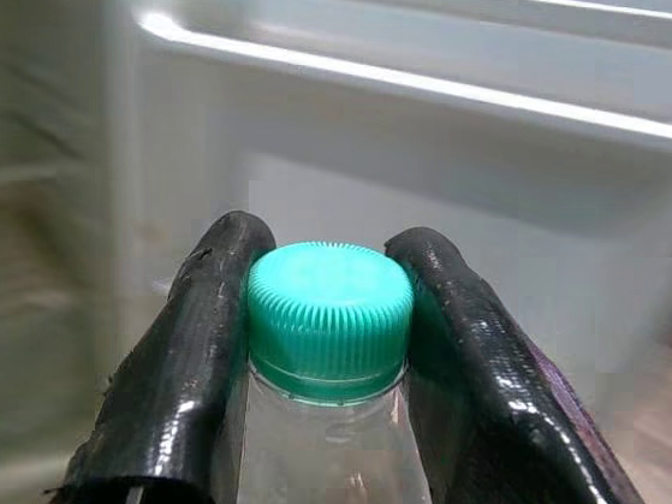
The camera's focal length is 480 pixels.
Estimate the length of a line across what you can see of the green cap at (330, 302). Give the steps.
True size ≈ 2.8 cm
Endpoints: (330, 243), (330, 401)
Size in the image = 401 − 243 = 158 px
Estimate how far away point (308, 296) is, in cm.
7.4
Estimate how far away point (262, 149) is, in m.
0.380
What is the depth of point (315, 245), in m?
0.090
